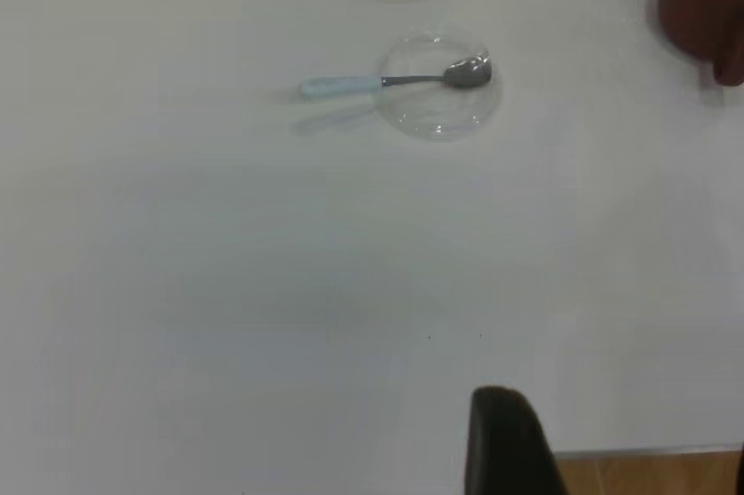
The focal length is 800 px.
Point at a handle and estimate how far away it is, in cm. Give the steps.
Location: (315, 88)
Edges: (301, 89), (380, 83)
Size in the image = √((380 - 301)² + (89 - 83)²) = 79 px
Real size ≈ 5.6 cm
Distance = focal length × real size / size in the image = 800 × 5.6 / 79 = 56.7 cm
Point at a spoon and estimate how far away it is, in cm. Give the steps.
Location: (470, 73)
Edges: (304, 95), (491, 70)
Size in the image = √((491 - 304)² + (95 - 70)²) = 189 px
Real size ≈ 13.2 cm
Distance = focal length × real size / size in the image = 800 × 13.2 / 189 = 55.9 cm
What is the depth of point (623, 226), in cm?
51.7
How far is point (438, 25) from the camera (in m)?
0.58
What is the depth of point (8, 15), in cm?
58.8
